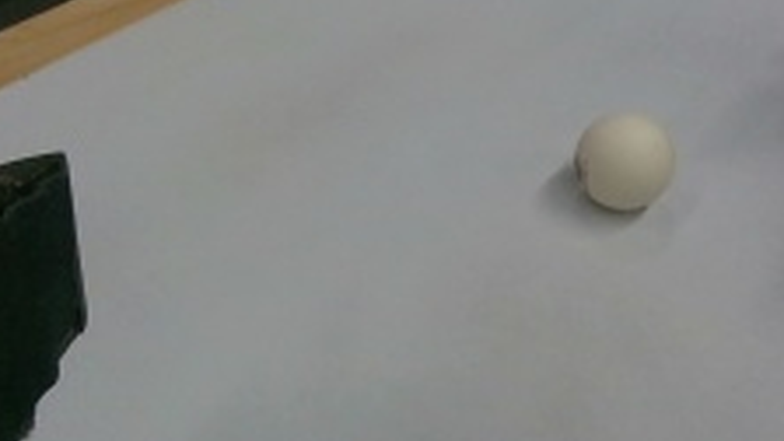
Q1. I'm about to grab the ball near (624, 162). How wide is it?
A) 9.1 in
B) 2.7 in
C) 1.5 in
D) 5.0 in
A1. C) 1.5 in

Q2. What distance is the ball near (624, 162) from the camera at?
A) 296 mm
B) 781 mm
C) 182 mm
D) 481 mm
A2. A) 296 mm

